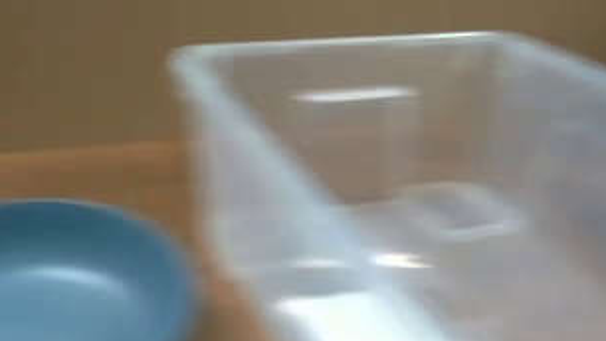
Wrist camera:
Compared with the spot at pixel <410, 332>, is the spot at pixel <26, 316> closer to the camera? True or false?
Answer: False.
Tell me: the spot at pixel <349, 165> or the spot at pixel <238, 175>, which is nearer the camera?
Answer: It's the spot at pixel <238, 175>.
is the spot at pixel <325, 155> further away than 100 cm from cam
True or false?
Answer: False.
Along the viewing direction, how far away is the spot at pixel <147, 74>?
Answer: The depth is 58.6 cm.
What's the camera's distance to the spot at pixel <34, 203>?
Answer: I'd say 40.7 cm.
